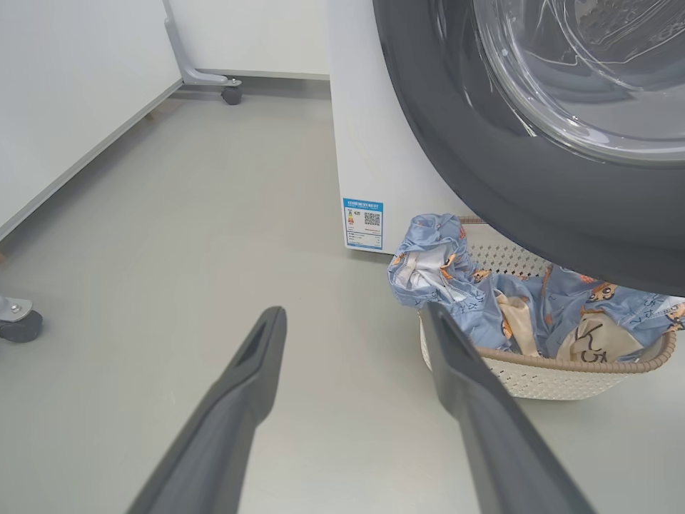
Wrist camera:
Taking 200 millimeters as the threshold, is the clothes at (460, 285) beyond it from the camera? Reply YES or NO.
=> YES
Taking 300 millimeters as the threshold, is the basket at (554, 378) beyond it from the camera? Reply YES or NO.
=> YES
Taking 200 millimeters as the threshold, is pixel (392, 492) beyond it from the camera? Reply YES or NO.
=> YES
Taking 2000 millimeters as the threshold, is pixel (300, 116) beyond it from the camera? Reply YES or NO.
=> NO
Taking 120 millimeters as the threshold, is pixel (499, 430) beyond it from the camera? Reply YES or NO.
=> NO
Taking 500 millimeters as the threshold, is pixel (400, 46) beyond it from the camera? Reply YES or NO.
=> NO
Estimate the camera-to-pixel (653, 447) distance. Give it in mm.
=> roughly 415 millimeters
